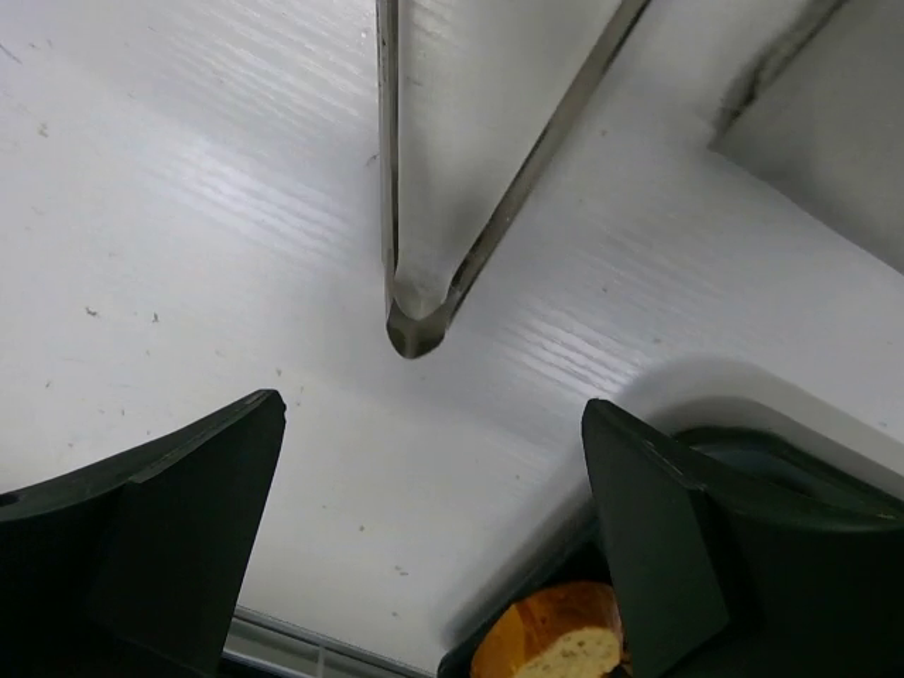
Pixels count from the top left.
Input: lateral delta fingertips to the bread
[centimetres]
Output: 5.5 cm right
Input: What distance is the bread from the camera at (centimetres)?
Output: approximately 24.1 cm
